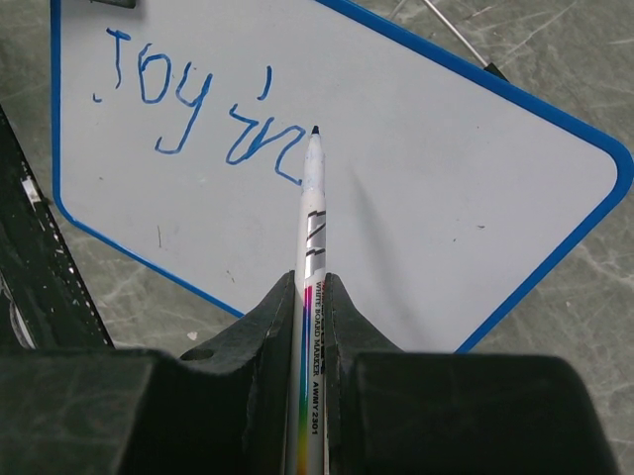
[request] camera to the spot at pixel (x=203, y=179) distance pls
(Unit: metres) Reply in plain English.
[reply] In this image, the depth of the spot at pixel (x=203, y=179) is roughly 0.242 metres.
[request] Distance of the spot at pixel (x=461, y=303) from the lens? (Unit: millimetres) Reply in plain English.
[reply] From the lens, the spot at pixel (x=461, y=303) is about 242 millimetres away.
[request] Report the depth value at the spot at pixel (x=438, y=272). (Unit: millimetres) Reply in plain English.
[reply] In this image, the depth of the spot at pixel (x=438, y=272) is roughly 235 millimetres.
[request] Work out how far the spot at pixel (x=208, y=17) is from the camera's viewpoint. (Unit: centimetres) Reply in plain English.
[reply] Seen from the camera, the spot at pixel (x=208, y=17) lies at a depth of 19.3 centimetres.
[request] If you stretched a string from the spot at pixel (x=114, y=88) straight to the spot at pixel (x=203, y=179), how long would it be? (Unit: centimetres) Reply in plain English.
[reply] Between the spot at pixel (x=114, y=88) and the spot at pixel (x=203, y=179), the distance is 7.1 centimetres.
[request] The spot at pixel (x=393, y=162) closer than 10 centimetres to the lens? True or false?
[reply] false
